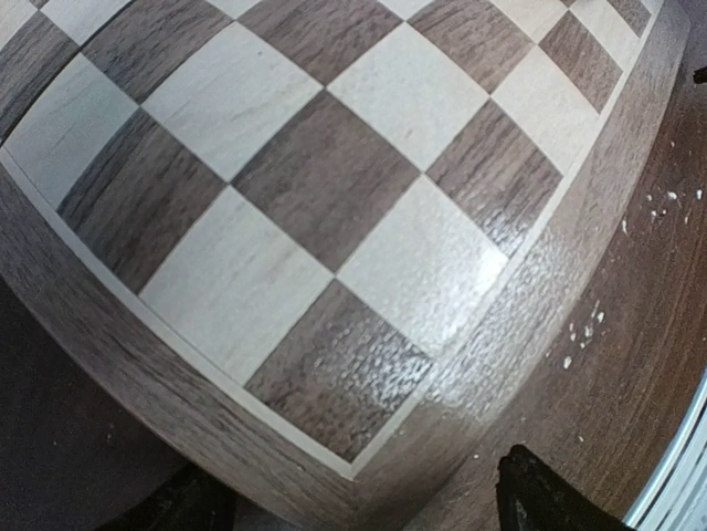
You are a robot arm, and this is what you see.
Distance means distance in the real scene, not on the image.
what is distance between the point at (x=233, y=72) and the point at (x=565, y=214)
approximately 9.3 centimetres
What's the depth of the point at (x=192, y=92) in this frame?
approximately 7.1 centimetres
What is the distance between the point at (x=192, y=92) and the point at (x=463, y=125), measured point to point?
approximately 6.5 centimetres
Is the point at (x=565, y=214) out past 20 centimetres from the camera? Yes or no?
no
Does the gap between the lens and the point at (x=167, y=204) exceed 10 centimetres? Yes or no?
no
